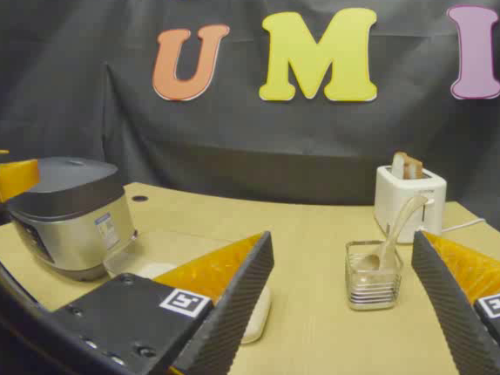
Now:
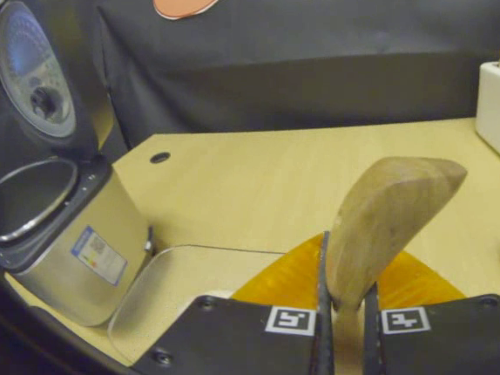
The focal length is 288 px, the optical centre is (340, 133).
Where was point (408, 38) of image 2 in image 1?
[328, 143]
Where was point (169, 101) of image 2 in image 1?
[151, 160]
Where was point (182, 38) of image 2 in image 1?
[170, 116]
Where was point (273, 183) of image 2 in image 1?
[214, 231]
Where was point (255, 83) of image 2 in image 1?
[217, 161]
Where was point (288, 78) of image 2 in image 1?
[241, 162]
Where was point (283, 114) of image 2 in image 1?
[234, 188]
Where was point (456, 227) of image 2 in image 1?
[319, 269]
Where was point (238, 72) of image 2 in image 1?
[206, 151]
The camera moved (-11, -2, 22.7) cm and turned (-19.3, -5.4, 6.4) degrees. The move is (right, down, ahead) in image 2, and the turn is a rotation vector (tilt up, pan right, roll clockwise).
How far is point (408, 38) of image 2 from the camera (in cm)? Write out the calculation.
Match in image 1: (328, 143)
Lens distortion: too large to triangulate
Depth ≈ 55.5 cm
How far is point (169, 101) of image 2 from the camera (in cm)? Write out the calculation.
Match in image 1: (151, 160)
Lens distortion: too large to triangulate
Depth ≈ 69.5 cm
